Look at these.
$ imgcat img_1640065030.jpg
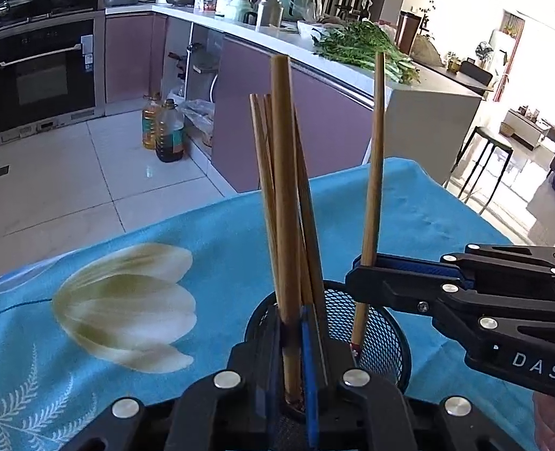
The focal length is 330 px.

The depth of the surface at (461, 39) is 4.25 metres.
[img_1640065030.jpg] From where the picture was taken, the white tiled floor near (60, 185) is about 1.44 metres away.
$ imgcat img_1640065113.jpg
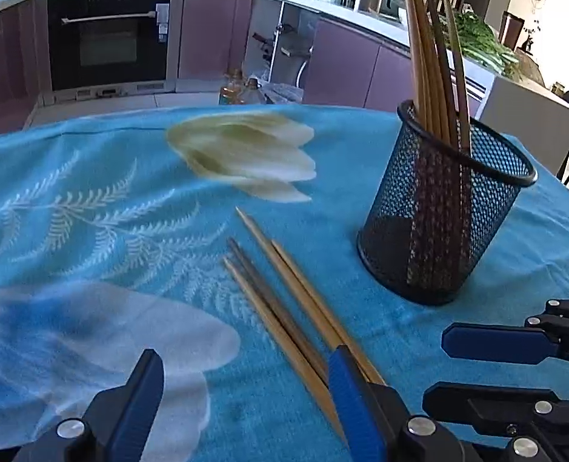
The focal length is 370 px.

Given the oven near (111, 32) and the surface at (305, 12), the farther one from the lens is the oven near (111, 32).
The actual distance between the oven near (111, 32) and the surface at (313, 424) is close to 2.36 metres.
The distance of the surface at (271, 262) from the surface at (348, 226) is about 0.07 metres.
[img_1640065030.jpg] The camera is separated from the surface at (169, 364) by 0.22 metres.
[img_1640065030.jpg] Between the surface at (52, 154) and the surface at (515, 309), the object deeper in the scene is the surface at (52, 154).
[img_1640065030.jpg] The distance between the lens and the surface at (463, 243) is 0.40 metres.
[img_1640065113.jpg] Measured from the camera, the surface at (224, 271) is 0.20 metres away.
